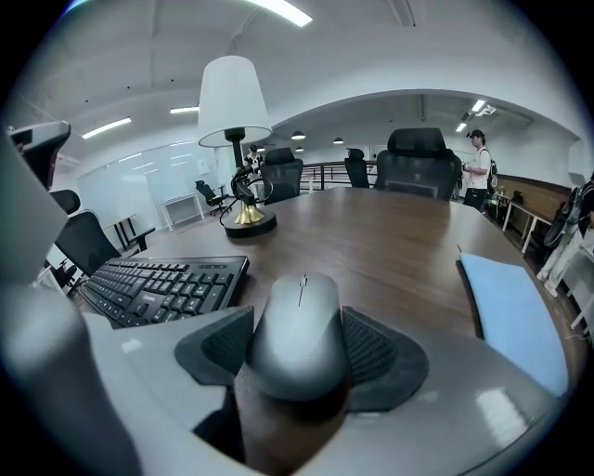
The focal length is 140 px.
<question>Give an estimate of the distance between the spot at (x=405, y=158) and the spot at (x=379, y=277). [millimeters] Reply in plain English.</question>
<answer>The distance from the spot at (x=405, y=158) to the spot at (x=379, y=277) is 925 millimeters.</answer>
<question>Guess how far the spot at (x=405, y=158) is from the lens. [millimeters] Reply in plain English.</question>
<answer>Relative to the camera, the spot at (x=405, y=158) sits at a depth of 663 millimeters.</answer>
<question>Under 350 millimeters from the camera, the spot at (x=379, y=277)?</question>
<answer>yes</answer>
<question>Can you tell how far the spot at (x=277, y=113) is from the camera? [millimeters] Reply in plain English.</question>
<answer>The distance from the camera to the spot at (x=277, y=113) comes out to 2919 millimeters.</answer>
<question>Is the spot at (x=192, y=222) or the spot at (x=375, y=278) the nearer one? Reply in plain English.</question>
<answer>Looking at the spot at (x=192, y=222) and the spot at (x=375, y=278), what sits nearer the lens is the spot at (x=375, y=278).</answer>
